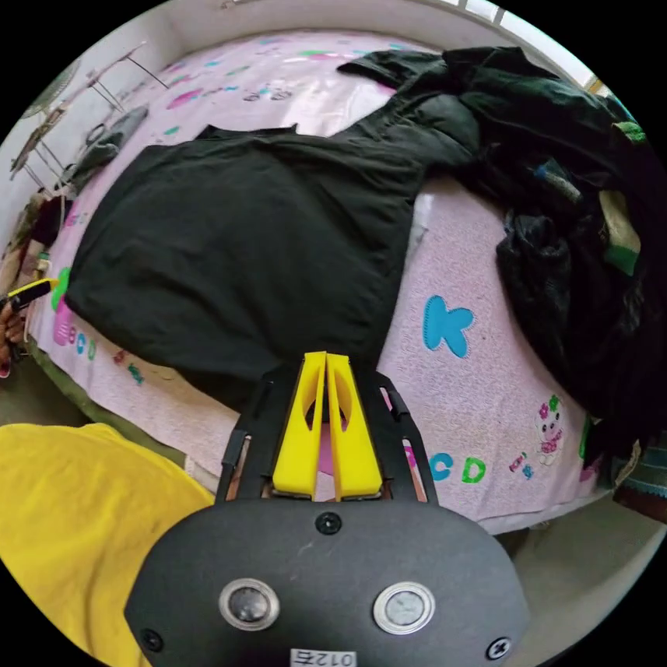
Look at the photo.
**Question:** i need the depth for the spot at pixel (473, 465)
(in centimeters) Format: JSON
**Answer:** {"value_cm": 21.6}

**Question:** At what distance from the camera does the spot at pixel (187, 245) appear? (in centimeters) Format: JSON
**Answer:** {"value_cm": 21.3}

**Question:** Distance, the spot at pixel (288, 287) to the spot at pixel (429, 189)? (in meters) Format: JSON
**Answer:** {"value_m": 0.252}

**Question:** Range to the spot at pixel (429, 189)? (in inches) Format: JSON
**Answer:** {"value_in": 10.3}

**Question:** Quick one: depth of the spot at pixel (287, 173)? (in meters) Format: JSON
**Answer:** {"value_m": 0.232}

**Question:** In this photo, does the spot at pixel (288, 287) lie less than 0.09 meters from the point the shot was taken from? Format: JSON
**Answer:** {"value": false}

